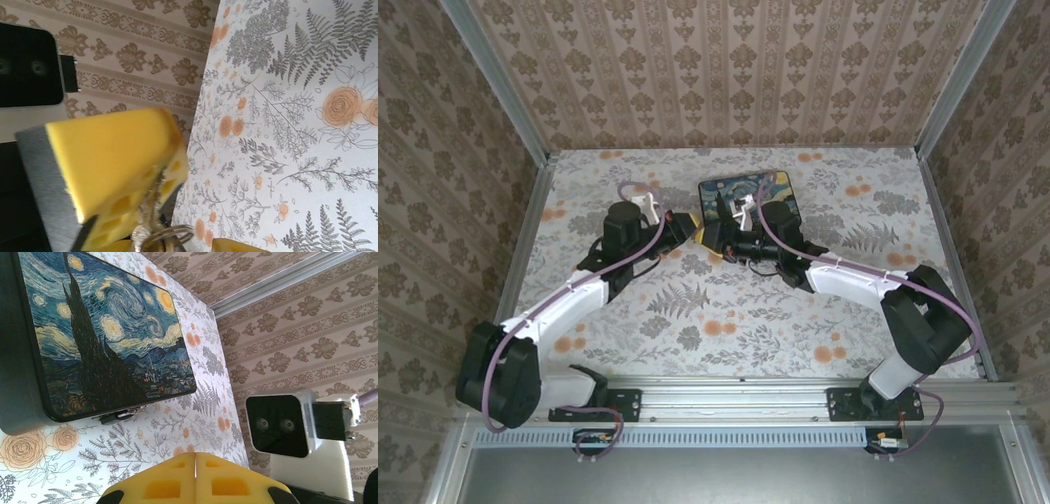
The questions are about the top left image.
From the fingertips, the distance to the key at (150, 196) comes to 0.9 inches.
